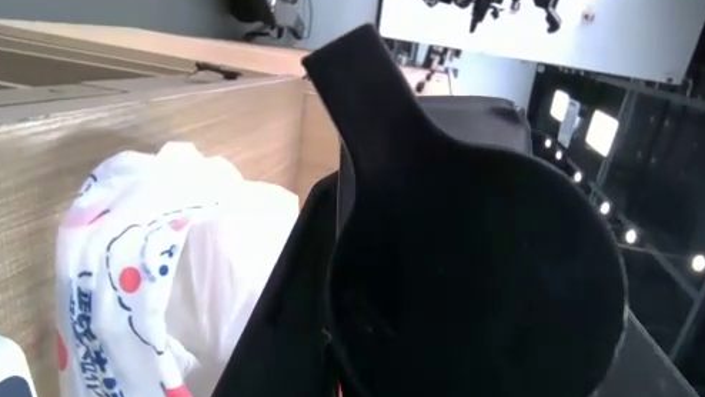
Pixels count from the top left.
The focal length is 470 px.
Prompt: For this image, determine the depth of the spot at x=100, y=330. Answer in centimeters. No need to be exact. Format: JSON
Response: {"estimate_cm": 27}

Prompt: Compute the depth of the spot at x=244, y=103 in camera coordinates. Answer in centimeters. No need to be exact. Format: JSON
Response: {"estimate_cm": 53}

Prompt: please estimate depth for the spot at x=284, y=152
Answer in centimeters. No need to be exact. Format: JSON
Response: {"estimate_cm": 71}

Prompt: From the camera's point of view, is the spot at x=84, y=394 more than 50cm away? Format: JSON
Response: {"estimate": false}

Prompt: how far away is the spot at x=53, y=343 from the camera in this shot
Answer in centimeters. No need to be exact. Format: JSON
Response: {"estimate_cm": 31}

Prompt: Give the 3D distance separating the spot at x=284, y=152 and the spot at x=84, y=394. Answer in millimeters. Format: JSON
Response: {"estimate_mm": 463}

